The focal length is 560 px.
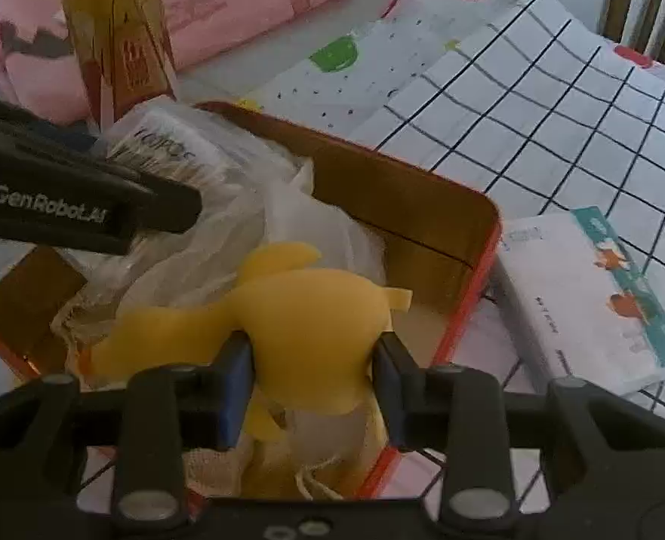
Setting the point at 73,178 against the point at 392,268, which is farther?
the point at 392,268

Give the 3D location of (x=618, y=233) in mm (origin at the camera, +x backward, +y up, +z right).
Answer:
(-329, 20, 184)

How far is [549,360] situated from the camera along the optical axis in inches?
9.88

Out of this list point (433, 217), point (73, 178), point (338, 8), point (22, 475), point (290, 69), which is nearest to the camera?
point (22, 475)

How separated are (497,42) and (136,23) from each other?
0.963 feet

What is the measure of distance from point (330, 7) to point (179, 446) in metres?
0.51

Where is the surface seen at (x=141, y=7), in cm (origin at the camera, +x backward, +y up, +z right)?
(-30.4, 16.0, -11.8)

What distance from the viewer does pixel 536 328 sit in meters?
0.26

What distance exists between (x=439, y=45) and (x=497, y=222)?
0.27 m

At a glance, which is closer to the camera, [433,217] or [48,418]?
[48,418]

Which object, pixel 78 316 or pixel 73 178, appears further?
pixel 78 316

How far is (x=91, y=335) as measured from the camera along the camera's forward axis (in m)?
0.25

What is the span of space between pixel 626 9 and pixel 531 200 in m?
0.87

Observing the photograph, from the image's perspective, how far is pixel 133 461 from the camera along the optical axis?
0.07 metres

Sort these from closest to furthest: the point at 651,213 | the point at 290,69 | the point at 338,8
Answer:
1. the point at 651,213
2. the point at 290,69
3. the point at 338,8

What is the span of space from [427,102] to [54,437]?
1.237 ft

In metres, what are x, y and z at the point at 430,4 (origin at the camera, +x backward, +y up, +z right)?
(-0.496, 0.255, 0.097)

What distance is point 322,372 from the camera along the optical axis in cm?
13.6

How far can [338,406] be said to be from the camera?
139 millimetres

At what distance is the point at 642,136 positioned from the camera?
1.273 ft

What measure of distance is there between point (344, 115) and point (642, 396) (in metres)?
0.28

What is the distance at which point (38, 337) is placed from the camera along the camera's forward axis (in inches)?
9.97

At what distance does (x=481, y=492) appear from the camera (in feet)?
0.20
